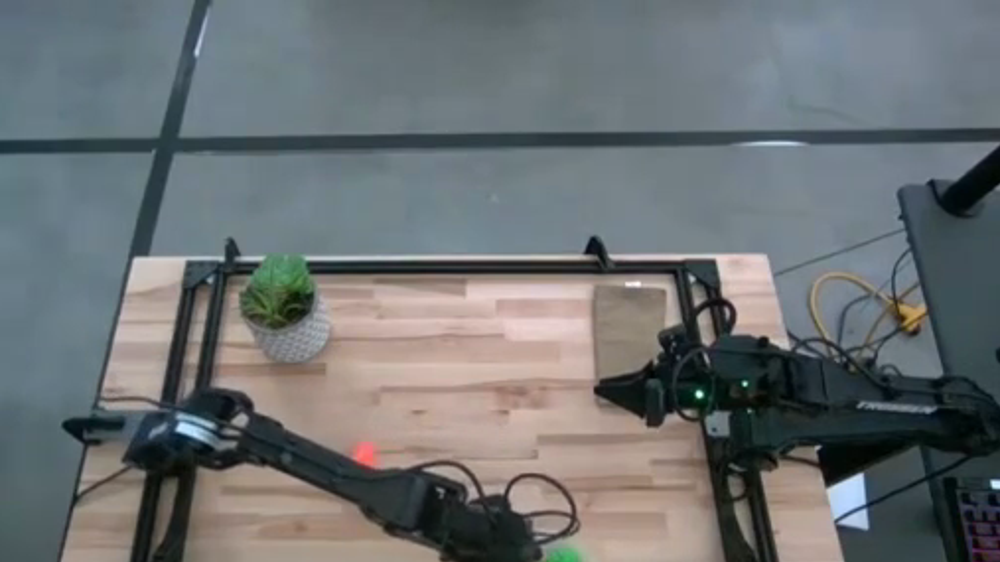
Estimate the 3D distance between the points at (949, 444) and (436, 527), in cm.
66.9
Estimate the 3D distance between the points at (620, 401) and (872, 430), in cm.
34.6
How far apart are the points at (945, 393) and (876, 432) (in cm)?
11.3
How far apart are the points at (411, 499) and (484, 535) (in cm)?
9.1
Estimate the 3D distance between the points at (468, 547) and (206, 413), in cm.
33.3
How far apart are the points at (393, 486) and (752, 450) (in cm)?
53.5
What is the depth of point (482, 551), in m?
0.700
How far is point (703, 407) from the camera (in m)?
0.802
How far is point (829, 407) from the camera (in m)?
0.745
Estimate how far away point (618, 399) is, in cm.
83.9
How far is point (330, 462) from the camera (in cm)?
70.1
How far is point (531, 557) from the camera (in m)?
0.772
